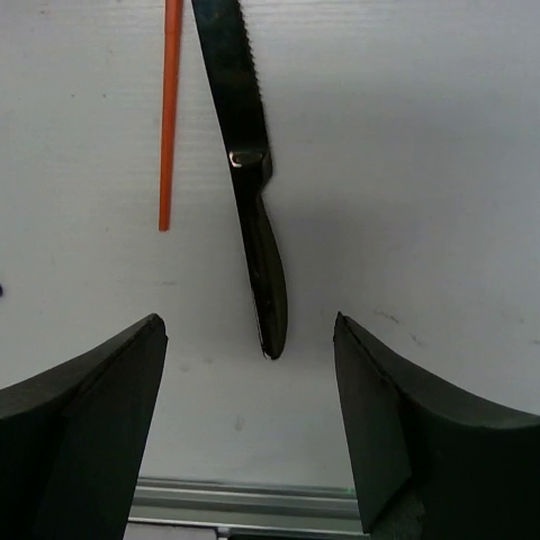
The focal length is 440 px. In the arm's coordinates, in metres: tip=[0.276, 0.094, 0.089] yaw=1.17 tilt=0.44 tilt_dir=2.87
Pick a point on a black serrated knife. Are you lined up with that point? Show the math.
Black serrated knife: pixel (251, 177)
Going straight down, the gripper lands at: (264, 248)
Offset right in the picture ≈ -0.006 m
Offset up in the picture ≈ 0.034 m
Picture right, in the arm's axes = (cos(yaw), sin(yaw)) = (cos(1.17), sin(1.17)) = (0.390, 0.921)
Picture up, in the arm's axes = (-sin(yaw), cos(yaw)) = (-0.921, 0.390)
Move = offset right × picture right + offset up × picture up = -0.006 × (0.390, 0.921) + 0.034 × (-0.921, 0.390) = (-0.034, 0.008) m
Goal = tip + move = (0.276, 0.094) + (-0.034, 0.008) = (0.242, 0.102) m
Length of the move = √((-0.034)² + 0.008²) = 0.035 m
Lined up (within 0.02 m)? 0.035 ≥ 0.02, so no
